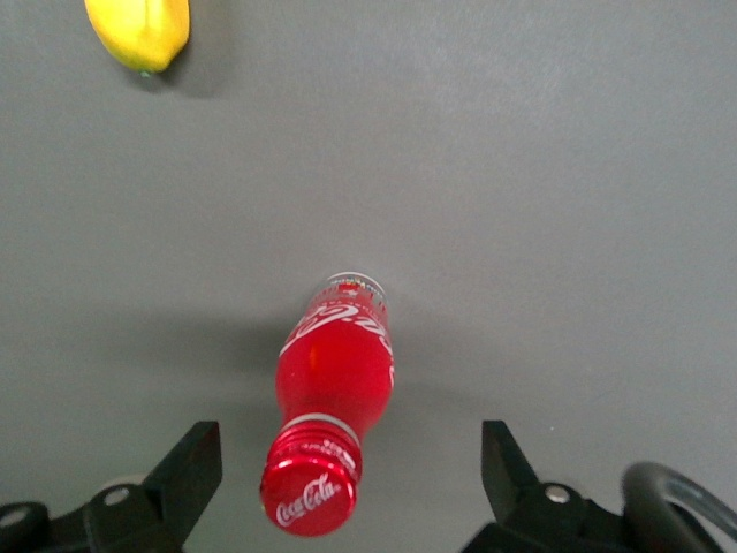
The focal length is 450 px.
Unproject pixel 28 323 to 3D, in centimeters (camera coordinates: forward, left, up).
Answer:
(29.7, 23.4, -3.1)

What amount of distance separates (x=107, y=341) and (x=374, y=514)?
0.227m

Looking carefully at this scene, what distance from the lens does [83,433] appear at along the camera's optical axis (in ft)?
1.028

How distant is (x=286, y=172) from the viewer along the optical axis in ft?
0.916

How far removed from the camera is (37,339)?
29.9 cm

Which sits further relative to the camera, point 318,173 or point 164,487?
point 318,173

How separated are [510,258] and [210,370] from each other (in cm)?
21.7

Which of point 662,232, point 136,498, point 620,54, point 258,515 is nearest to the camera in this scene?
point 136,498

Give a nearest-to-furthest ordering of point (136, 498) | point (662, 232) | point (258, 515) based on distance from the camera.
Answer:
1. point (136, 498)
2. point (662, 232)
3. point (258, 515)

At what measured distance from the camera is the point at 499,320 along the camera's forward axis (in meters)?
0.300

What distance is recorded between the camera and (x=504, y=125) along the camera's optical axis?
10.83 inches

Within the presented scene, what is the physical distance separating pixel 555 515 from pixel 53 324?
0.329 m

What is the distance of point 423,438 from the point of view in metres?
0.317

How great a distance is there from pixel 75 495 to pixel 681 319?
1.479 feet

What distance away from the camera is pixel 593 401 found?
1.026 ft

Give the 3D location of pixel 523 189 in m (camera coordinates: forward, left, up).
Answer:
(0.283, -0.095, 0.056)

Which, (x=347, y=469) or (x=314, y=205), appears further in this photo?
(x=314, y=205)

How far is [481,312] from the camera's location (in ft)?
0.980

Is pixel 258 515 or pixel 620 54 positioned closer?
pixel 620 54

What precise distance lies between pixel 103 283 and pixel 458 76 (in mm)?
265

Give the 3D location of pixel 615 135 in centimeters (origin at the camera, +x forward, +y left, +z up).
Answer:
(27.7, -15.2, 8.9)

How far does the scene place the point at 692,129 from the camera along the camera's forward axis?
10.90 inches

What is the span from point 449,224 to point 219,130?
0.156 m
